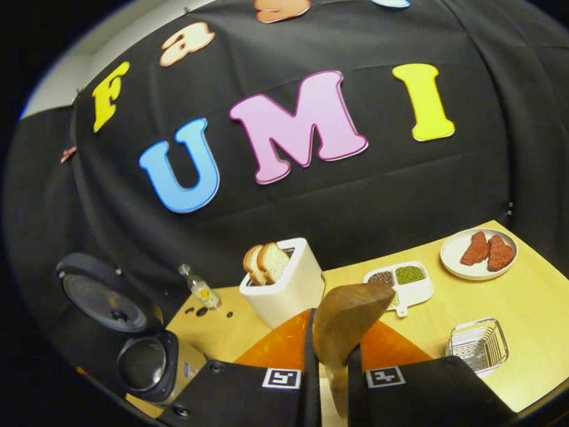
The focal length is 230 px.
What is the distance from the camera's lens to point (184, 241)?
0.822 meters

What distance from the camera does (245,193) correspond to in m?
0.725

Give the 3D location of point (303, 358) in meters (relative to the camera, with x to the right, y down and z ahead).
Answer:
(0.004, 0.072, 0.079)

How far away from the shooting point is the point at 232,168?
0.703 m

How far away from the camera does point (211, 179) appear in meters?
0.725

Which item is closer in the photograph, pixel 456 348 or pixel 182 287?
pixel 456 348

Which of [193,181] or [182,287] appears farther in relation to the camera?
[182,287]

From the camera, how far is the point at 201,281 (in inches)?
26.65

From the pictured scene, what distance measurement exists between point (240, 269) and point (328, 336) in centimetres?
79.4

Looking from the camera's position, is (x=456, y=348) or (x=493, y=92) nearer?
(x=456, y=348)

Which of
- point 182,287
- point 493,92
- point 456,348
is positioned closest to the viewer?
point 456,348

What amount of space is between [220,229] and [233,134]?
14.41 inches

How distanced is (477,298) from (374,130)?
0.593 meters

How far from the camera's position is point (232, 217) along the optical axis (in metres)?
0.759

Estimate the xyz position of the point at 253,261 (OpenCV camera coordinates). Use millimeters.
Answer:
(-70, 117, 472)

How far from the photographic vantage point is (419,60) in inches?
18.94

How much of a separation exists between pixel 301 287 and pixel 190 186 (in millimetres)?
546

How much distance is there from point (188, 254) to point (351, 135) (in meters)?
0.778

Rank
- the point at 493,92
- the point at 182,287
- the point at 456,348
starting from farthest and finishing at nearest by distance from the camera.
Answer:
the point at 182,287, the point at 493,92, the point at 456,348

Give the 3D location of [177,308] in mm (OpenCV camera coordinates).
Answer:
(-594, 552, 979)

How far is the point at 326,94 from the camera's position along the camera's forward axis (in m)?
0.585

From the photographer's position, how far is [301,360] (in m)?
0.077

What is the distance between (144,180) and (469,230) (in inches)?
44.75
